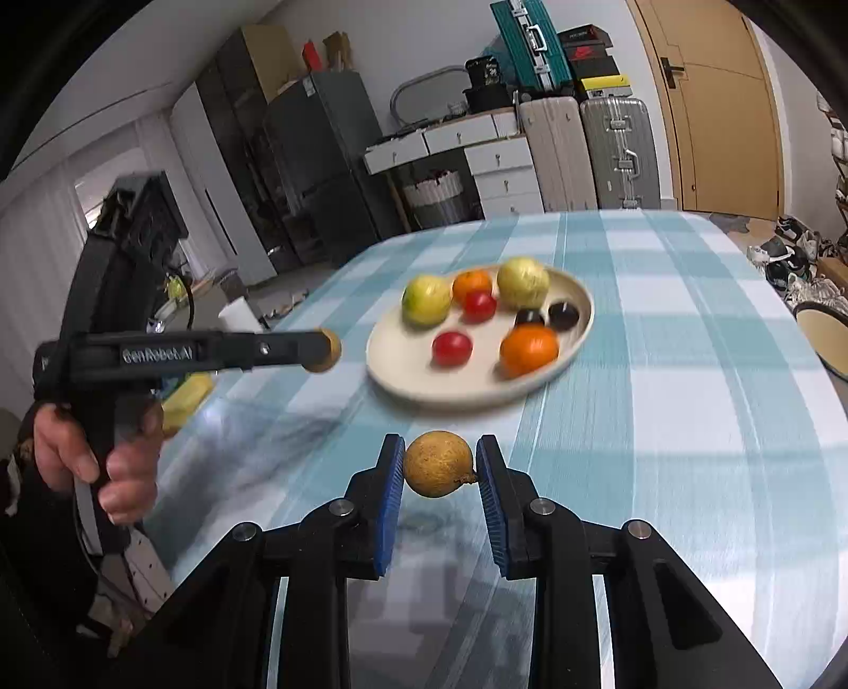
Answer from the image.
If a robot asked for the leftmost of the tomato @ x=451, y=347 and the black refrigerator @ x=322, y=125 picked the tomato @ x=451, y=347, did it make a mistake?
yes
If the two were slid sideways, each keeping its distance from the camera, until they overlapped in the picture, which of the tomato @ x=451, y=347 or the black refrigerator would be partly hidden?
the black refrigerator
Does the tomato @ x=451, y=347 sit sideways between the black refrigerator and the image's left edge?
no
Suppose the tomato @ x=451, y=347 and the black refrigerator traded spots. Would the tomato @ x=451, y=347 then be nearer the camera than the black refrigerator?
no
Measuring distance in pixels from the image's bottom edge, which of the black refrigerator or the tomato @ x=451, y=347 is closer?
the tomato
